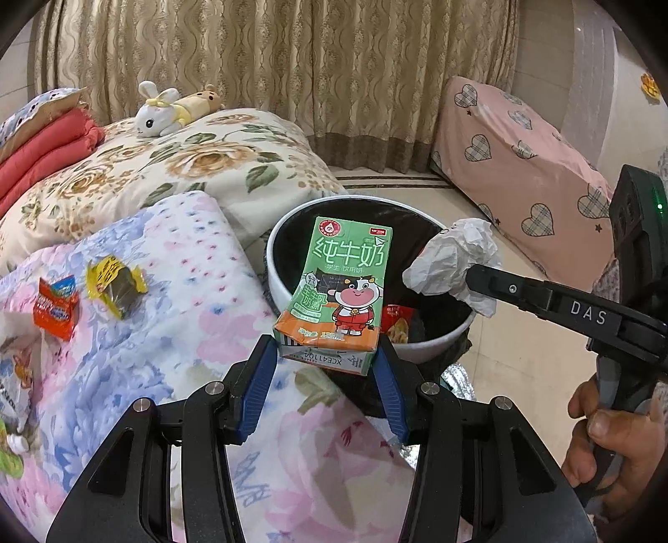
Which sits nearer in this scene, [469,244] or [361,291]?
[361,291]

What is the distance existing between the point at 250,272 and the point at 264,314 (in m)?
0.060

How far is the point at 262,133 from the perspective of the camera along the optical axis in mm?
555

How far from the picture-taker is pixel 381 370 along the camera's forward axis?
9.7 cm

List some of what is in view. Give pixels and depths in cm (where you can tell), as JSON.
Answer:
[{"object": "green milk box", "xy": [340, 292], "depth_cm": 12.2}, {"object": "round trash bin", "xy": [288, 287]}, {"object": "bed", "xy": [138, 342], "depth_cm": 17.2}]

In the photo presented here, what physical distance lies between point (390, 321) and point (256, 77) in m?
1.454

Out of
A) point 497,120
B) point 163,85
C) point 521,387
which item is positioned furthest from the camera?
point 497,120

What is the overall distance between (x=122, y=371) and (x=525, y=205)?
161.3 centimetres

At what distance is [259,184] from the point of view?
416 mm

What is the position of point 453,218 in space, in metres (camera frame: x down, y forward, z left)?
(-0.325, 1.325, -0.766)

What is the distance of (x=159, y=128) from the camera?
1.833 feet

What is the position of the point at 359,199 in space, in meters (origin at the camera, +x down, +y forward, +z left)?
(-0.087, 0.287, -0.044)

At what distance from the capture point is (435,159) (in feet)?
5.322

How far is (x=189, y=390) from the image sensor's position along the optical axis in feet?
0.507

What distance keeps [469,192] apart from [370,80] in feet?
3.118

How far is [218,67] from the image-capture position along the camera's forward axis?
0.949 m

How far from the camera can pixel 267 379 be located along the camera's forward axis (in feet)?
0.320

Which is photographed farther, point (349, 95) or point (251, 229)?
point (349, 95)
